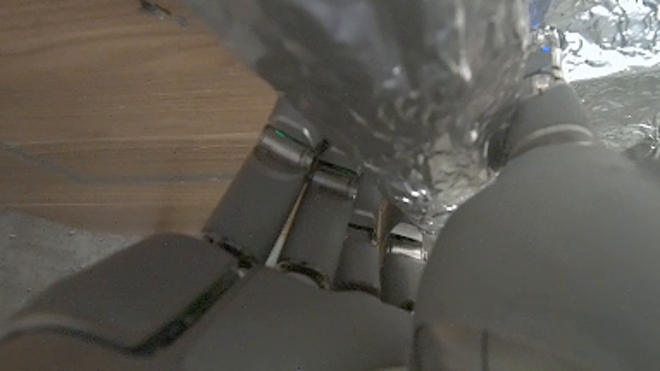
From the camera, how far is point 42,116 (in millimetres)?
353

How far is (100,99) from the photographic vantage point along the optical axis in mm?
315

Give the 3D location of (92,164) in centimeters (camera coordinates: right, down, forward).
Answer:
(-23.9, -1.8, 44.5)

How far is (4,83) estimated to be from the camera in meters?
0.31

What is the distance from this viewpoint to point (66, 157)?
1.421 feet

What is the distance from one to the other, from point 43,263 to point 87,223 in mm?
87

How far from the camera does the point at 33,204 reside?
0.61 metres

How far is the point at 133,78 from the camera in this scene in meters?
0.28

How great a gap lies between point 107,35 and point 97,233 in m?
0.60

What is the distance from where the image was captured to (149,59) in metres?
0.26

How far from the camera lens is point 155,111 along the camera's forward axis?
32.4 centimetres

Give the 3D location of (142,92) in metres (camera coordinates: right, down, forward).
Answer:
(-0.128, -0.060, 0.299)

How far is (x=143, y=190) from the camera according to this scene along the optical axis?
507 mm

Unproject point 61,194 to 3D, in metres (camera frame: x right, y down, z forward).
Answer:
(-0.332, 0.012, 0.550)
